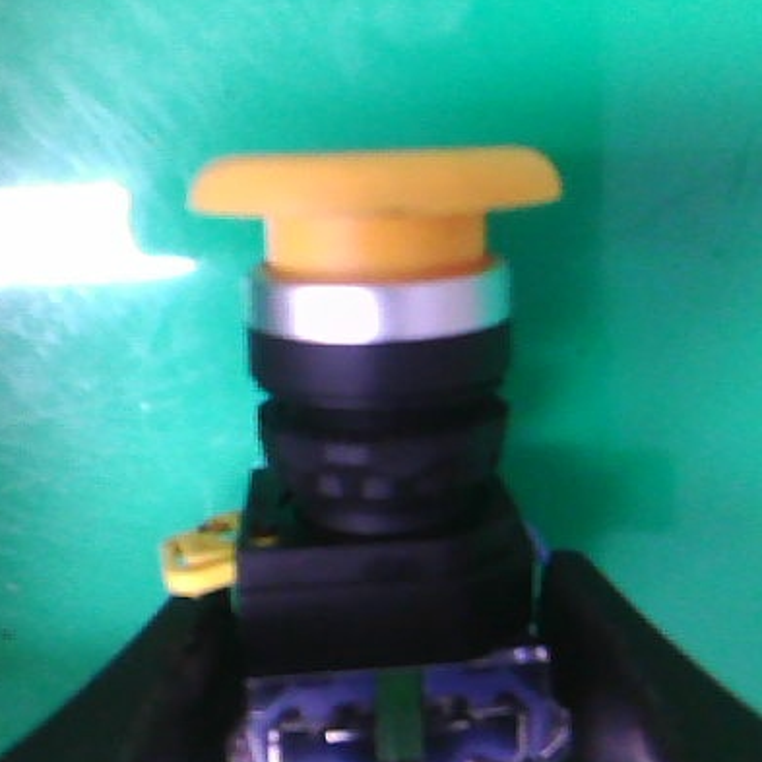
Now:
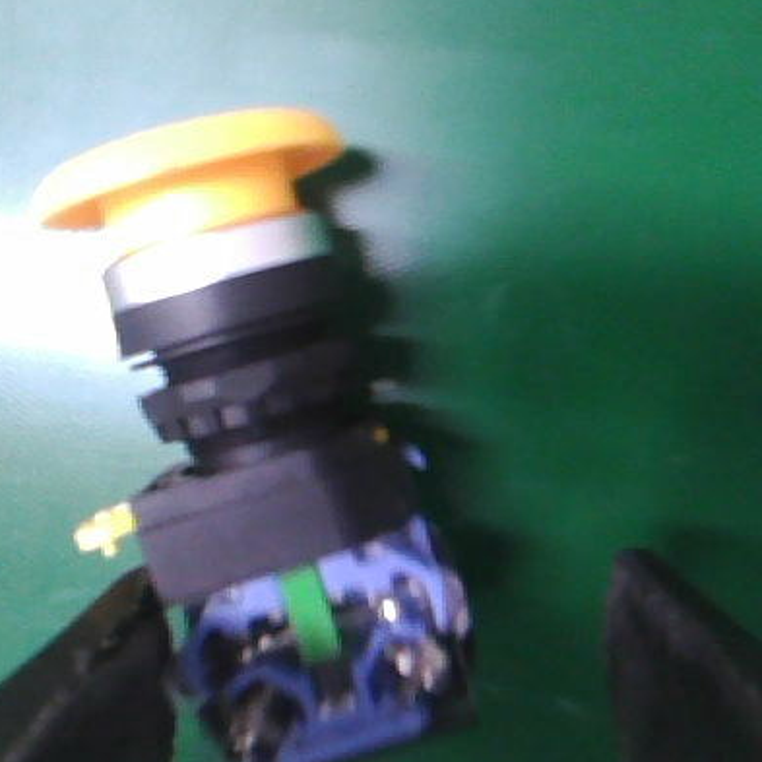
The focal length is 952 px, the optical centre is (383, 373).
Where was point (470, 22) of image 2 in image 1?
out of view
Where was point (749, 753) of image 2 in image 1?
on the gripper
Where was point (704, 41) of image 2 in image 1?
out of view
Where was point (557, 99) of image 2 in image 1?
out of view
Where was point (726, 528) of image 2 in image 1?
out of view
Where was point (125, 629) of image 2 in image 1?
on the gripper
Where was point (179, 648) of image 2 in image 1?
on the gripper
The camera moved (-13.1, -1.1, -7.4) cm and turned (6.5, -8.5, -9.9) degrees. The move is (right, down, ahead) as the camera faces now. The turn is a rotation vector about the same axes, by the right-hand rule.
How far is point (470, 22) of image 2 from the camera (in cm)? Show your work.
Match in image 1: out of view, so can't triangulate
Estimated depth ≈ 13.8 cm
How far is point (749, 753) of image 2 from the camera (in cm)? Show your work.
Match in image 1: it moves with the camera, so can't triangulate
Estimated depth ≈ 7.8 cm
